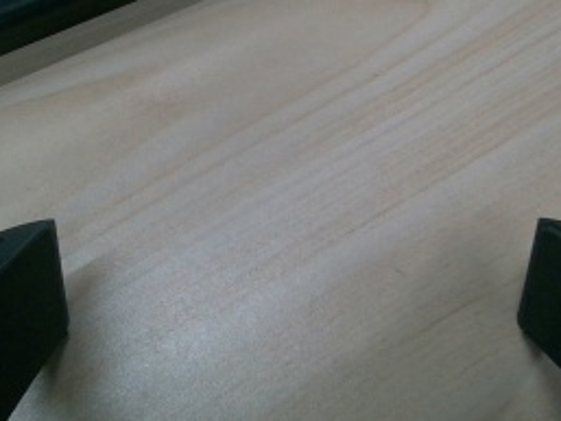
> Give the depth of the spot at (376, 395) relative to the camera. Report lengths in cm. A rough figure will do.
10 centimeters
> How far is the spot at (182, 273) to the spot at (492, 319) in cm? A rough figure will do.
7 centimeters
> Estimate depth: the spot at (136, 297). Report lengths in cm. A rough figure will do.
10 centimeters
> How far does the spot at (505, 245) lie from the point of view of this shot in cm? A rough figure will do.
11 centimeters
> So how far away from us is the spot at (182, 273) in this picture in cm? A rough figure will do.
10 centimeters
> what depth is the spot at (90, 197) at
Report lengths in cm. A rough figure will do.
11 centimeters
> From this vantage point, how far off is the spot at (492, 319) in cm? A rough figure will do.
11 centimeters
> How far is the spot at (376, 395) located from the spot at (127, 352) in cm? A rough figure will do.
5 centimeters
